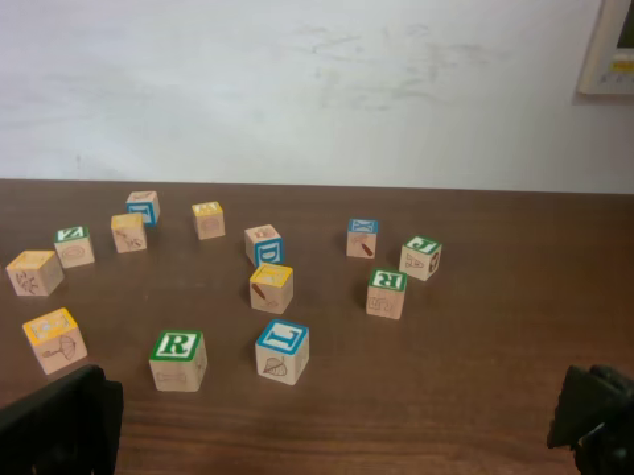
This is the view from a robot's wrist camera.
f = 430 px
Give the distance from the end effector fingertips to the green-faced cube at pixel 180,356. Report lengths in mm. Reply in plain English.
About 225 mm from the green-faced cube at pixel 180,356.
